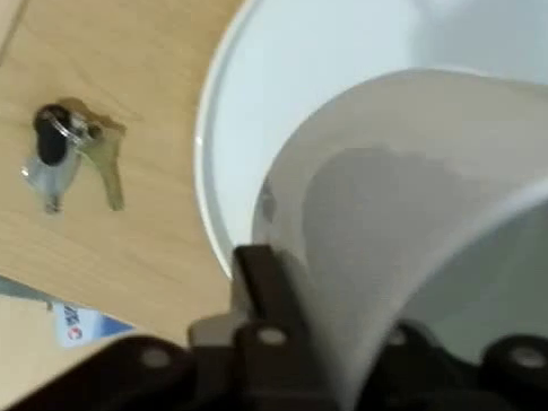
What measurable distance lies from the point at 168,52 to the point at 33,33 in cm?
7.5

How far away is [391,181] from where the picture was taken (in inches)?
5.71

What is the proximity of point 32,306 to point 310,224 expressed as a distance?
0.36 metres

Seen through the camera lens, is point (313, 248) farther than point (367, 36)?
No

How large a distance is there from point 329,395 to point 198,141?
0.36 m

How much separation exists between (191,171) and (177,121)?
3.0 centimetres

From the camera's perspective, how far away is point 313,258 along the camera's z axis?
15.0cm

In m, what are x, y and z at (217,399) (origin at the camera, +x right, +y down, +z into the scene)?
(-0.008, 0.028, 0.122)

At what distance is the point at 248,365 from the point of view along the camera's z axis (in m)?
0.12

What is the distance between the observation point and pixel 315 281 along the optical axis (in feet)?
0.48

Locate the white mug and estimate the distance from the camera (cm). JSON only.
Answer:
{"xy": [431, 146], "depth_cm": 14.7}

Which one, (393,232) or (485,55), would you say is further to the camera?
(485,55)

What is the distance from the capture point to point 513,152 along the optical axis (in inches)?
5.24

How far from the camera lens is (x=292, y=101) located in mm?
477

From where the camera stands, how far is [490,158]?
134 mm

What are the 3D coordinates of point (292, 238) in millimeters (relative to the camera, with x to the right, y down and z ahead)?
(3, 7, 164)

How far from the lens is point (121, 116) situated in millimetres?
444

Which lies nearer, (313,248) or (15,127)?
(313,248)
